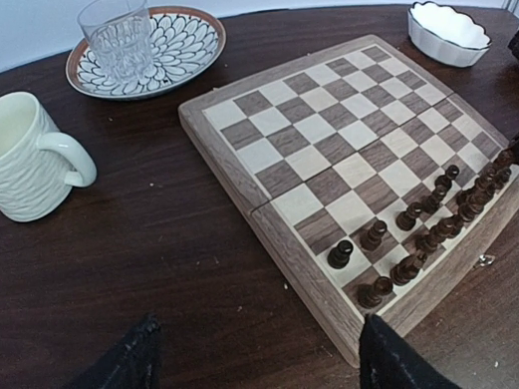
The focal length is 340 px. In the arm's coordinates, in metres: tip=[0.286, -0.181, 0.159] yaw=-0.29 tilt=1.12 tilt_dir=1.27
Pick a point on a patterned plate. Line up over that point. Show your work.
Patterned plate: at (187, 37)
Going straight down, the gripper lands at: (258, 369)
Gap right in the picture ~ -0.099 m
Gap up in the picture ~ 0.388 m
Picture right, in the arm's axes = (cos(yaw), sin(yaw)) = (cos(-0.29), sin(-0.29)) = (0.958, -0.286)
Picture up, in the arm's axes = (-sin(yaw), cos(yaw)) = (0.286, 0.958)
Move = gap right * picture right + gap up * picture up = -0.099 * (0.958, -0.286) + 0.388 * (0.286, 0.958) = (0.016, 0.400) m
New position = tip + move = (0.286, -0.181) + (0.016, 0.400) = (0.302, 0.219) m
Length of the move = sqrt(0.016**2 + 0.400**2) = 0.400 m
Lined up already (within 0.02 m)? 0.400 >= 0.02, so no
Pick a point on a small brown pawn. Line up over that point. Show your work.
Small brown pawn: at (372, 236)
Going straight down, the gripper lands at: (258, 369)
Gap right in the picture ~ 0.080 m
Gap up in the picture ~ 0.084 m
Picture right, in the arm's axes = (cos(yaw), sin(yaw)) = (cos(-0.29), sin(-0.29)) = (0.958, -0.286)
Picture up, in the arm's axes = (-sin(yaw), cos(yaw)) = (0.286, 0.958)
Move = gap right * picture right + gap up * picture up = 0.080 * (0.958, -0.286) + 0.084 * (0.286, 0.958) = (0.101, 0.058) m
New position = tip + move = (0.286, -0.181) + (0.101, 0.058) = (0.387, -0.123) m
Length of the move = sqrt(0.101**2 + 0.058**2) = 0.116 m
Lined up already (within 0.02 m)? 0.116 >= 0.02, so no
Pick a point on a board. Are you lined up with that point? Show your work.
Board: at (323, 144)
Going straight down, the gripper lands at: (258, 369)
Gap right in the picture ~ 0.058 m
Gap up in the picture ~ 0.184 m
Picture right, in the arm's axes = (cos(yaw), sin(yaw)) = (cos(-0.29), sin(-0.29)) = (0.958, -0.286)
Picture up, in the arm's axes = (-sin(yaw), cos(yaw)) = (0.286, 0.958)
Move = gap right * picture right + gap up * picture up = 0.058 * (0.958, -0.286) + 0.184 * (0.286, 0.958) = (0.108, 0.160) m
New position = tip + move = (0.286, -0.181) + (0.108, 0.160) = (0.394, -0.021) m
Length of the move = sqrt(0.108**2 + 0.160**2) = 0.193 m
Lined up (within 0.02 m)? 0.193 >= 0.02, so no
